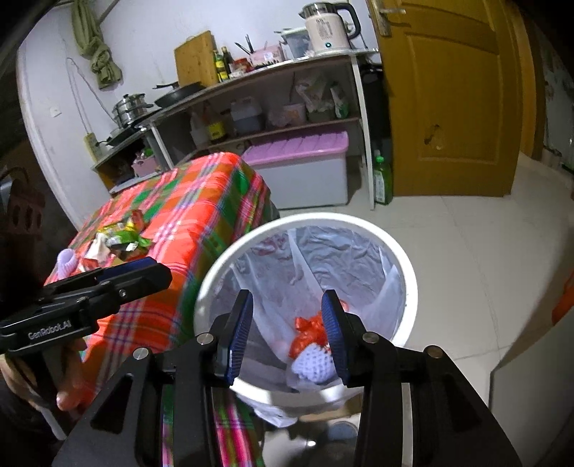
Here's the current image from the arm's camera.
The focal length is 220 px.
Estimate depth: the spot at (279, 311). approx. 356 mm
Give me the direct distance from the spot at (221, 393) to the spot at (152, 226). approx. 272 mm
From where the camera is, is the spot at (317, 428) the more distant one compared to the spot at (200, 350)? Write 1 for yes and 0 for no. 1
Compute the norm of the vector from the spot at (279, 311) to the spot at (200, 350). approx. 297 mm
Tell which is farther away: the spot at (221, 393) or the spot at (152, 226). the spot at (152, 226)
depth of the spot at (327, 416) approx. 312 mm
